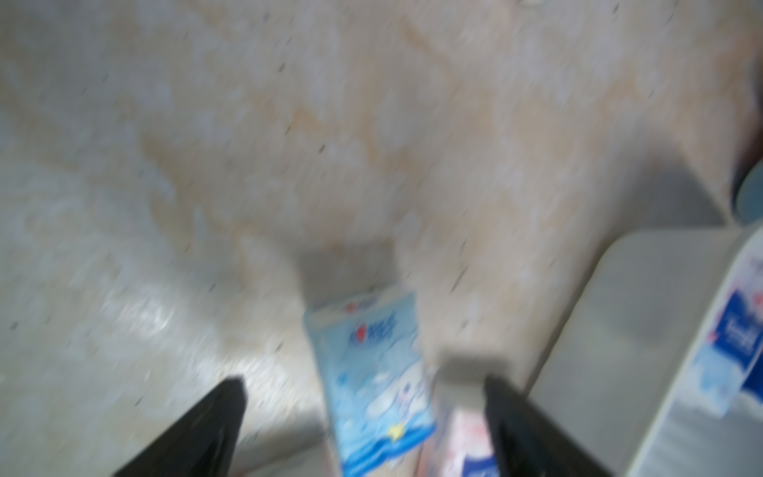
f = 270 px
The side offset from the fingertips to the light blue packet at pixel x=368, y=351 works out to 0.1 cm left.
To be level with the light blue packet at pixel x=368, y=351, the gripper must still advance 1.8 cm.
